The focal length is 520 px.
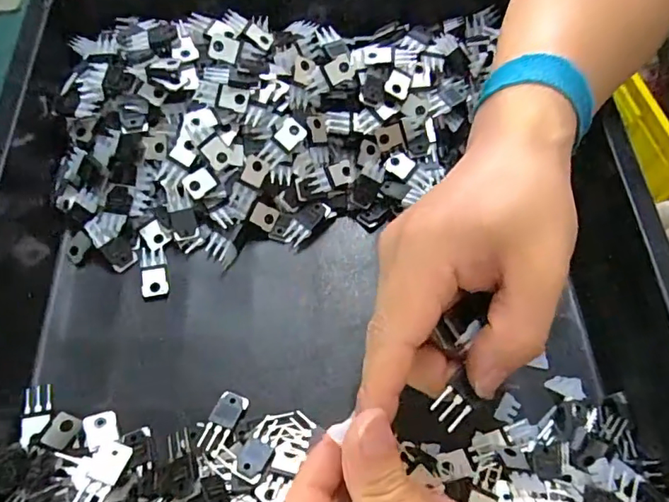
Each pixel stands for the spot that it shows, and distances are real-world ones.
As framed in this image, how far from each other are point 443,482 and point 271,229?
0.599 ft

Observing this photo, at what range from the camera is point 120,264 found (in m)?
0.332

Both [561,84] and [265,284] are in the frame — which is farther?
[265,284]

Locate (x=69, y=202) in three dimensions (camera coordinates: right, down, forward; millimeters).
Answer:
(-172, -31, 339)

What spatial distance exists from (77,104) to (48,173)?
1.89 inches

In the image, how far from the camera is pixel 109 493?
0.262m

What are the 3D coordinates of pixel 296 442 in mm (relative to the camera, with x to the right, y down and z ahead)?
(-20, 104, 282)

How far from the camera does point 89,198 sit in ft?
1.113

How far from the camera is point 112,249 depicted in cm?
33.2

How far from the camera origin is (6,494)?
0.254 meters

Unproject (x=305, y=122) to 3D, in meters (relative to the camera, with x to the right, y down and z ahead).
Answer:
(-0.020, -0.086, 0.348)

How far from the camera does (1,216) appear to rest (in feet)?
1.064

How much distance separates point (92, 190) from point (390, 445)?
25.6 centimetres

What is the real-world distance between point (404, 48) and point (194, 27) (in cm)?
14.0

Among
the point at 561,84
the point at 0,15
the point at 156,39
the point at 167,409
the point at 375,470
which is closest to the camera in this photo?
the point at 375,470

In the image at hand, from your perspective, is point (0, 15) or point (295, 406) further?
point (0, 15)

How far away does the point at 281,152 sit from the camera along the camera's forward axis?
0.337 metres

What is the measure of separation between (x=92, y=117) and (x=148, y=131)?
0.117ft

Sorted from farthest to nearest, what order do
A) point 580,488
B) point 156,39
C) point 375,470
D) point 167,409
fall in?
1. point 156,39
2. point 167,409
3. point 580,488
4. point 375,470

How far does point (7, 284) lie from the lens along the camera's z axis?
32.0 centimetres

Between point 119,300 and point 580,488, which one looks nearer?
point 580,488

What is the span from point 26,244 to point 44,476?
14.2 cm

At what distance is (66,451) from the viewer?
276 millimetres
